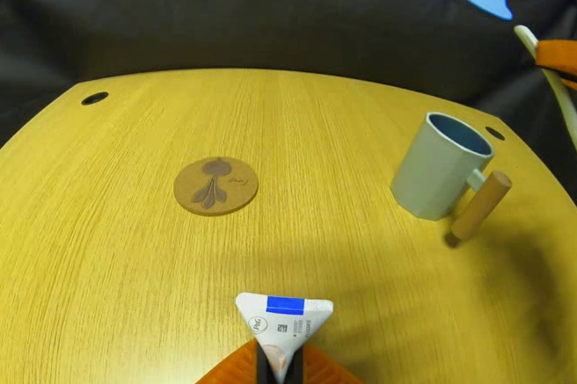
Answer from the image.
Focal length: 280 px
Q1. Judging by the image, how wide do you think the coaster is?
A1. 84 millimeters.

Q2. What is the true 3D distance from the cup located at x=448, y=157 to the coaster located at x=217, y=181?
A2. 224 millimeters.

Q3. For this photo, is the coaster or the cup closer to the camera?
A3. The cup.

